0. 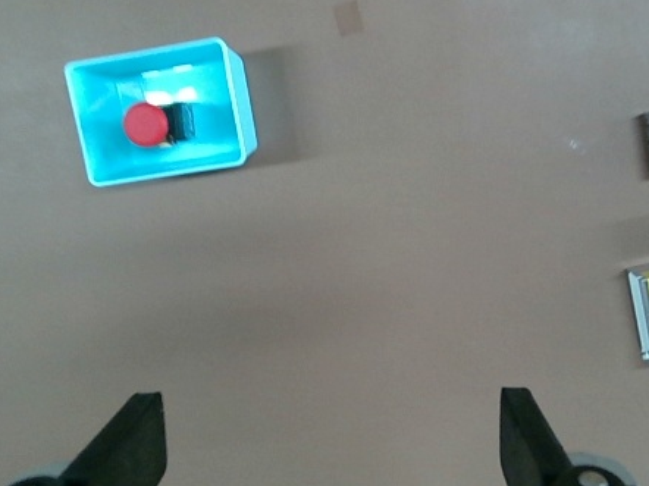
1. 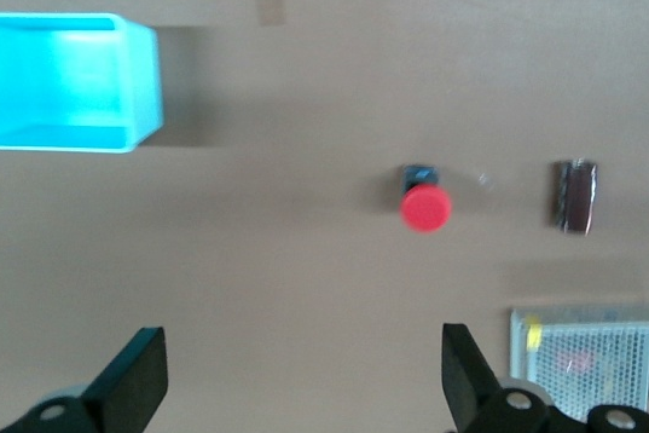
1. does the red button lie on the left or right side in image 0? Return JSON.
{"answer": "left"}
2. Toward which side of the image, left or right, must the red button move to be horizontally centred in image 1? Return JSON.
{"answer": "left"}
